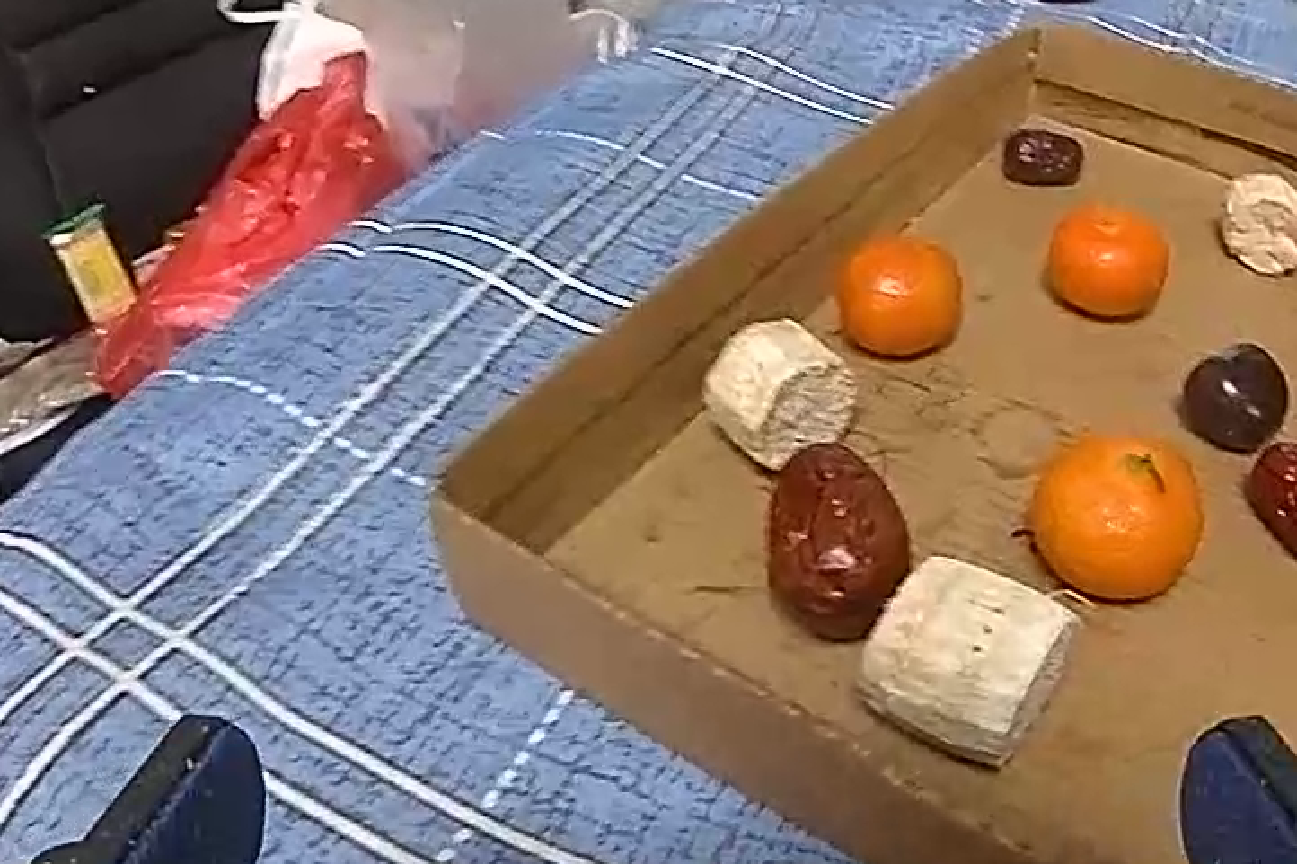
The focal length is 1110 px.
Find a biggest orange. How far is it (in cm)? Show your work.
Location: (1118, 518)
Endpoints: (1095, 600), (1138, 439)
Span in pixels = √((1138 − 1095)² + (600 − 439)²) = 167 px
True span ≈ 3.3 cm
Depth = focal length × true span / span in pixels = 1110 × 3.3 / 167 = 21.9 cm
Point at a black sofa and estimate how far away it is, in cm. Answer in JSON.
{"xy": [103, 56], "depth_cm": 87.6}
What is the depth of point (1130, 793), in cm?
18.6
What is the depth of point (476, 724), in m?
0.202
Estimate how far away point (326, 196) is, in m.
0.691
